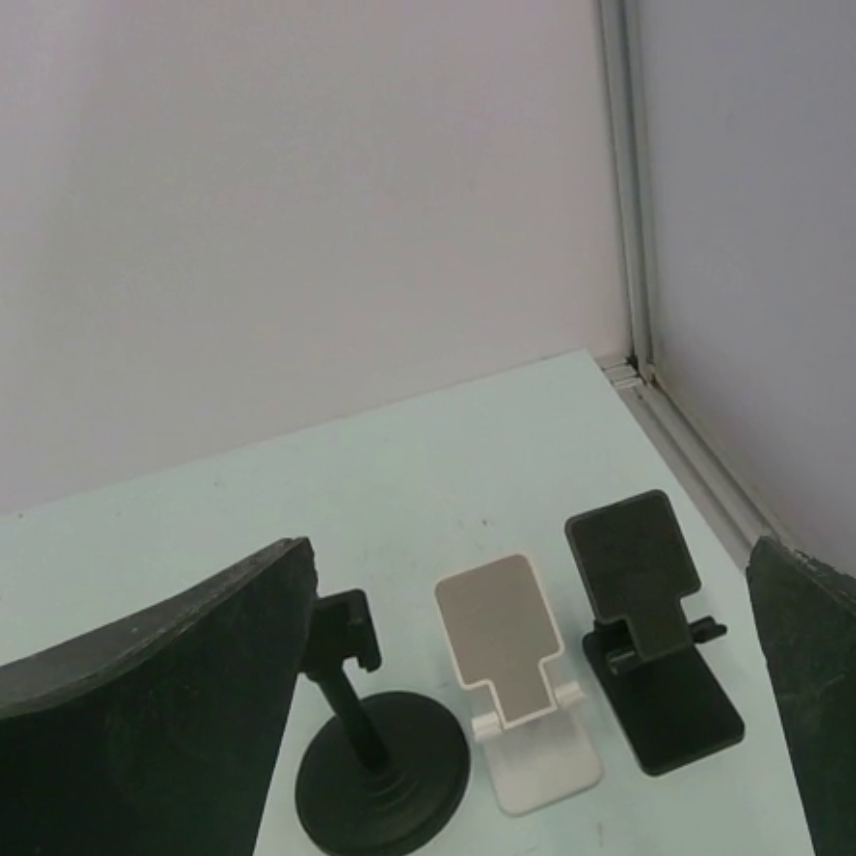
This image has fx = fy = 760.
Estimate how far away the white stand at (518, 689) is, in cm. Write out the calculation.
True size ≈ 15.1 cm
Edge pixels: (474, 570), (560, 799)
Size in pixels = sqrt((560 - 474)^2 + (799 - 570)^2) = 245 px
Distance = focal length * true size / size in pixels = 760 * 15.1 / 245 = 46.8 cm
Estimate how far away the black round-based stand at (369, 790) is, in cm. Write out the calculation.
True size ≈ 11.1 cm
Edge pixels: (316, 844), (448, 712)
Size in pixels = sqrt((448 - 316)^2 + (844 - 712)^2) = 187 px
Distance = focal length * true size / size in pixels = 760 * 11.1 / 187 = 45.1 cm
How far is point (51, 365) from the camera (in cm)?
71.3
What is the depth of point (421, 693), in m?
0.531
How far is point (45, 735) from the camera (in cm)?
7.0
